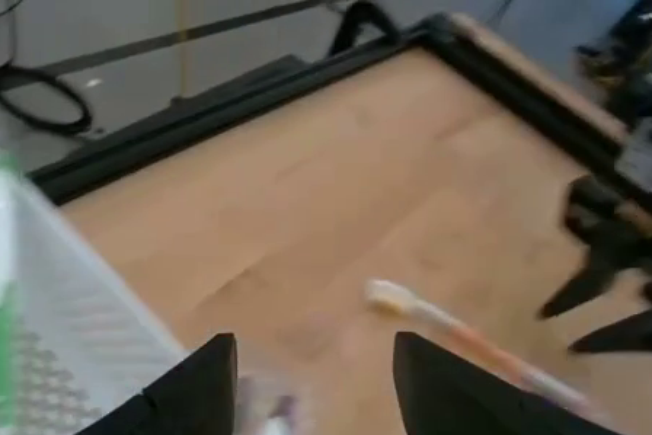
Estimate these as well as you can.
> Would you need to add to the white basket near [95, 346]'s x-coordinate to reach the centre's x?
Yes
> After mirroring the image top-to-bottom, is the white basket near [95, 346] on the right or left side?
Left
